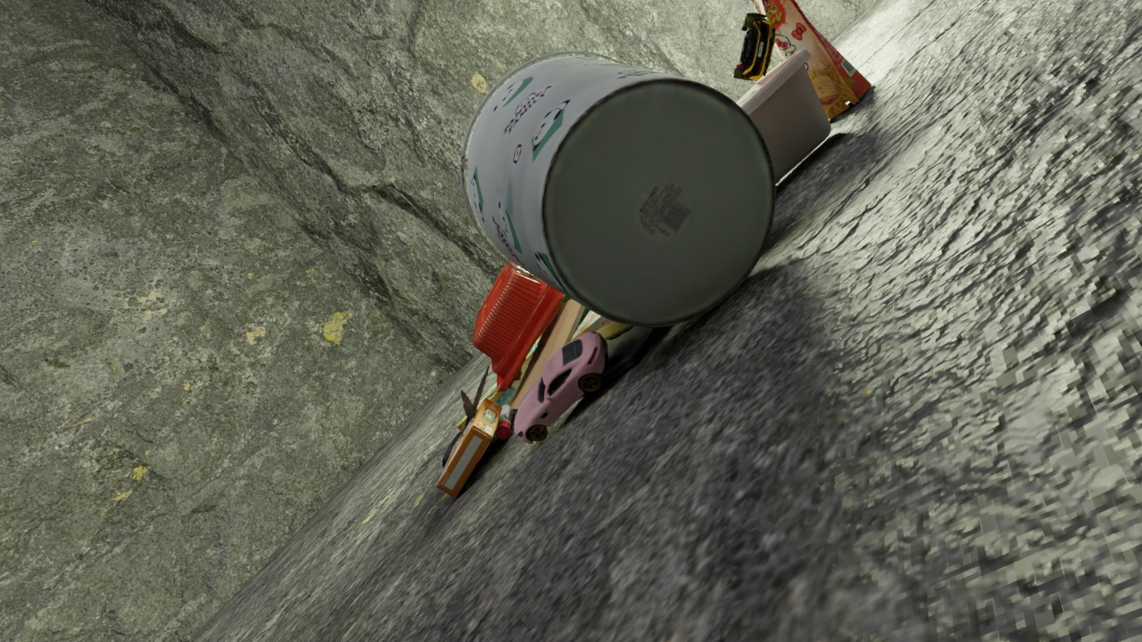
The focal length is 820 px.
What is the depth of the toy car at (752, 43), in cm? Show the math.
Endpoints: (761, 14), (749, 80)
True size ~ 7.9 cm
Size in the image = sqrt((761 - 749)**2 + (80 - 14)**2) = 67 px
Distance from the camera = focal length * true size / size in the image = 820 * 7.9 / 67 = 96.7 cm
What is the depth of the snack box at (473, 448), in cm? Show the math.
Endpoints: (497, 403), (444, 493)
True size ~ 11.3 cm
Size in the image = sqrt((497 - 444)**2 + (493 - 403)**2) = 104 px
Distance from the camera = focal length * true size / size in the image = 820 * 11.3 / 104 = 89.1 cm
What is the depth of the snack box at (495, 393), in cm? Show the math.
Endpoints: (534, 346), (457, 428)
True size ~ 15.7 cm
Size in the image = sqrt((534 - 457)**2 + (428 - 346)**2) = 112 px
Distance from the camera = focal length * true size / size in the image = 820 * 15.7 / 112 = 114.9 cm
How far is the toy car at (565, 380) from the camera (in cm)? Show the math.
Endpoints: (512, 432), (606, 342)
True size ~ 11.4 cm
Size in the image = sqrt((606 - 512)**2 + (432 - 342)**2) = 130 px
Distance from the camera = focal length * true size / size in the image = 820 * 11.4 / 130 = 71.9 cm
